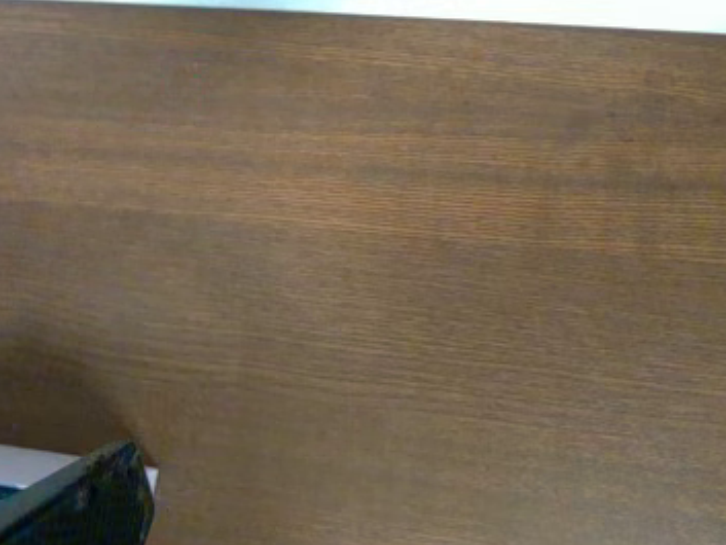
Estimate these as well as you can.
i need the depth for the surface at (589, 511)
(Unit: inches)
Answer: 14.2
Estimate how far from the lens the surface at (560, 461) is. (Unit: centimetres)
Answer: 36.9
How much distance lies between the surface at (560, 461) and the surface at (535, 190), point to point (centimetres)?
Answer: 16.0
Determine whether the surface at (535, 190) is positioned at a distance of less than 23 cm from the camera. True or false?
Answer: False.
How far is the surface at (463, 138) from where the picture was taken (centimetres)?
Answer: 41.7
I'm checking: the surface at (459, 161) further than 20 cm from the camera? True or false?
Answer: True.
